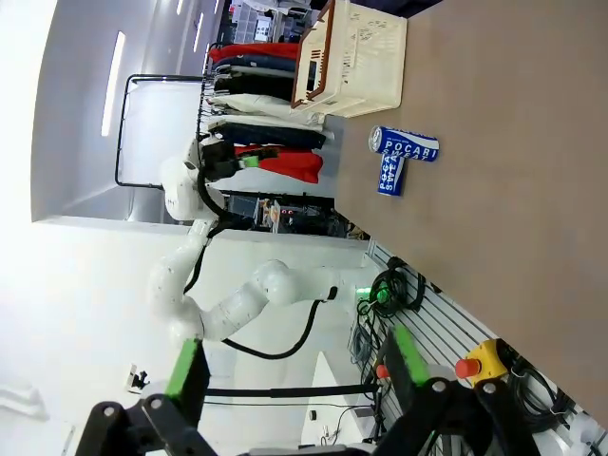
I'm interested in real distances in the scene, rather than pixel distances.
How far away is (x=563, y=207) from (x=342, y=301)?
84.7 centimetres

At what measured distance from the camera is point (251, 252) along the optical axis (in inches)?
76.99

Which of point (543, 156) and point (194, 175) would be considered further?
point (194, 175)

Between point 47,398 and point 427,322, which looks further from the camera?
point 47,398

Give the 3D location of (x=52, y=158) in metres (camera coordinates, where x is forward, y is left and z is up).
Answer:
(1.840, 1.718, 0.527)

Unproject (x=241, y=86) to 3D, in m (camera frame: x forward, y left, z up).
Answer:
(2.013, 0.400, 0.946)

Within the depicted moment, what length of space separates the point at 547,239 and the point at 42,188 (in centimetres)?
247.7

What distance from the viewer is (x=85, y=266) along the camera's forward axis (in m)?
1.732

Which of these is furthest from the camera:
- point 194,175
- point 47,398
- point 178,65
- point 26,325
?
point 178,65

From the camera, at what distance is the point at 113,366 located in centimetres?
190.3

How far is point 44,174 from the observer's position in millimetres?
1755

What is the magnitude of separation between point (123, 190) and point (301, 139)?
2436 mm

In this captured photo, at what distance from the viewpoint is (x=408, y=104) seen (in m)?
0.746

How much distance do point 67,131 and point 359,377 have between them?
2486mm

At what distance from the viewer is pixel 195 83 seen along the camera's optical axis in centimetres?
247.2

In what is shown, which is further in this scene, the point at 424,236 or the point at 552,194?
the point at 424,236

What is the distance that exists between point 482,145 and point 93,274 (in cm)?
202.3

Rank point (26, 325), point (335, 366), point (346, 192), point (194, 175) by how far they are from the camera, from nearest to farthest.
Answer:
1. point (194, 175)
2. point (346, 192)
3. point (335, 366)
4. point (26, 325)

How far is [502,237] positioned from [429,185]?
232mm

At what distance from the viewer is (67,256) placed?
169.8 centimetres

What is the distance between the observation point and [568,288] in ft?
1.075

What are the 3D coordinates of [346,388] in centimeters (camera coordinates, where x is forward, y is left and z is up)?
(77.6, -10.2, -37.4)

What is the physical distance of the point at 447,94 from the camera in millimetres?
594
